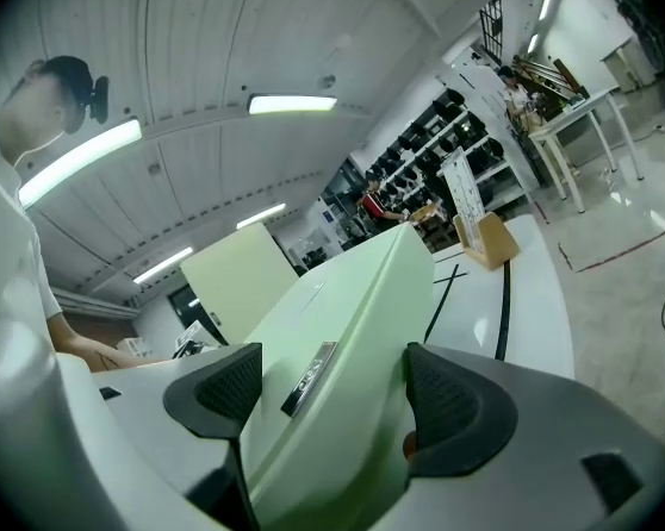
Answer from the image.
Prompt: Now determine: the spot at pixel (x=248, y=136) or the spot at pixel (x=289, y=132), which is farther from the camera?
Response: Between the spot at pixel (x=248, y=136) and the spot at pixel (x=289, y=132), the one lying at greater depth is the spot at pixel (x=289, y=132).

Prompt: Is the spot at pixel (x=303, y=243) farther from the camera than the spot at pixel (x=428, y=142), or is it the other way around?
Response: Out of the spot at pixel (x=303, y=243) and the spot at pixel (x=428, y=142), the one further from the camera is the spot at pixel (x=303, y=243).

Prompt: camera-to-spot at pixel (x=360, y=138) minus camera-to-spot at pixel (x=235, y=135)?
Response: The extra depth of the spot at pixel (x=360, y=138) over the spot at pixel (x=235, y=135) is 1.60 meters.

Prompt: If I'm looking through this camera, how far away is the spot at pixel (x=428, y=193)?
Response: From the lens, the spot at pixel (x=428, y=193) is about 2.48 meters away.

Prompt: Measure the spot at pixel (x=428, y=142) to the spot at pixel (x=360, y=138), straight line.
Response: The actual distance between the spot at pixel (x=428, y=142) and the spot at pixel (x=360, y=138) is close to 1.86 meters.

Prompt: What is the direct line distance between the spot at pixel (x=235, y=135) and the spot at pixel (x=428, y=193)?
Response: The actual distance between the spot at pixel (x=235, y=135) and the spot at pixel (x=428, y=193) is close to 2.86 meters.

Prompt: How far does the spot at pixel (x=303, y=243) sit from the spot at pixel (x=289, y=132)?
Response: The Euclidean distance from the spot at pixel (x=289, y=132) to the spot at pixel (x=303, y=243) measures 3.28 meters.

